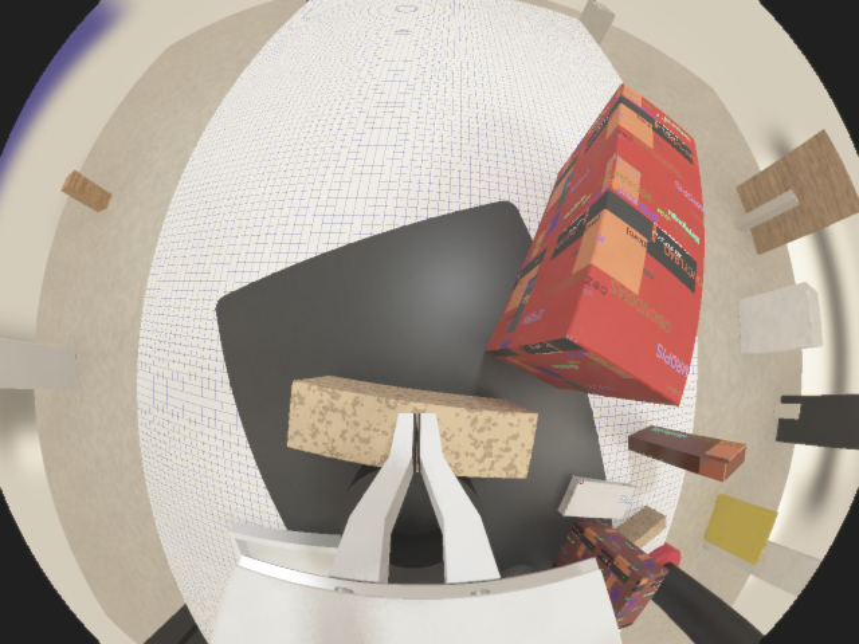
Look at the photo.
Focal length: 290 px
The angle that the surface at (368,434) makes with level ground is 0 degrees.
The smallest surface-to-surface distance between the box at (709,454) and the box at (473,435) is 0.140 m.
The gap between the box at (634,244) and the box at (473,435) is 0.027 m.
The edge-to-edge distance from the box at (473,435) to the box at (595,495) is 0.085 m.
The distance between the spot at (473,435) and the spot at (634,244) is 0.124 m.
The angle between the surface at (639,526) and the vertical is 1 degree.
